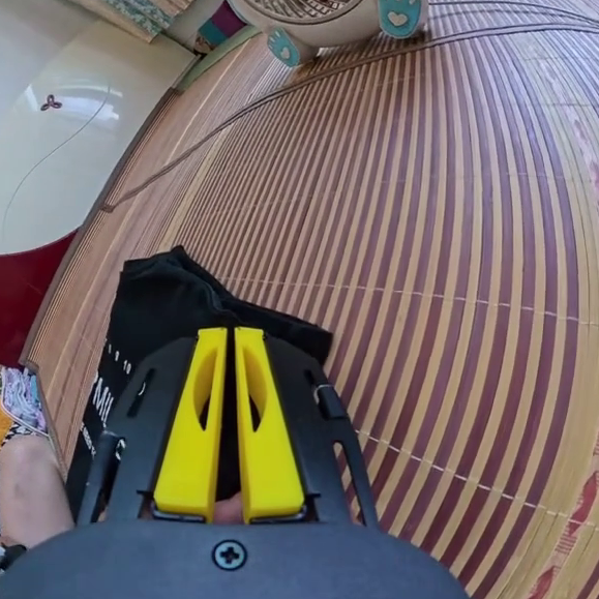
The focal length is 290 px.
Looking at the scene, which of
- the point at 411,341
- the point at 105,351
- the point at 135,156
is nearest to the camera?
the point at 411,341

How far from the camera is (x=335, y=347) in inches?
7.68

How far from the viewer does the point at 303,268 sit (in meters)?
0.243

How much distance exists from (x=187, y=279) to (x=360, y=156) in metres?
0.207

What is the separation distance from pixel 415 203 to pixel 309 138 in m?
0.184

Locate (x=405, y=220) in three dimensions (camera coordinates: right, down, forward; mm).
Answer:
(78, -57, 205)

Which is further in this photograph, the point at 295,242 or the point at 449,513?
the point at 295,242

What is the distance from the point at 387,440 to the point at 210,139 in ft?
2.067

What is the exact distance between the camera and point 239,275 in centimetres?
28.8

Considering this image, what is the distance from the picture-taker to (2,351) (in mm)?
785

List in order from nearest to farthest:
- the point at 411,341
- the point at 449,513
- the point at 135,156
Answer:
the point at 449,513 < the point at 411,341 < the point at 135,156

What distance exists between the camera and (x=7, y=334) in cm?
80.3

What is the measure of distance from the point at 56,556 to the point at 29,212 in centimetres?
144.5

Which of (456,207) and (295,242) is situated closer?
(456,207)

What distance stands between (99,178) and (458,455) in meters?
1.531

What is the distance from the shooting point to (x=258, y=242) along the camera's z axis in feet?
0.962

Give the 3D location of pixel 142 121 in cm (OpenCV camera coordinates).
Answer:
(-75.4, -96.1, 120.9)

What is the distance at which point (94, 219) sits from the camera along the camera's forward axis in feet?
3.496

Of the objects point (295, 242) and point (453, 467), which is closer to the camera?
point (453, 467)

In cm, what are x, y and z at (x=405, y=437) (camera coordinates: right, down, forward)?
(6.1, 7.2, 14.4)

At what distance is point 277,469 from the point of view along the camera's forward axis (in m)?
0.063

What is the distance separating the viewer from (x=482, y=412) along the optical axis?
0.423 ft

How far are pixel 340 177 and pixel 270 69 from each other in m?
0.479
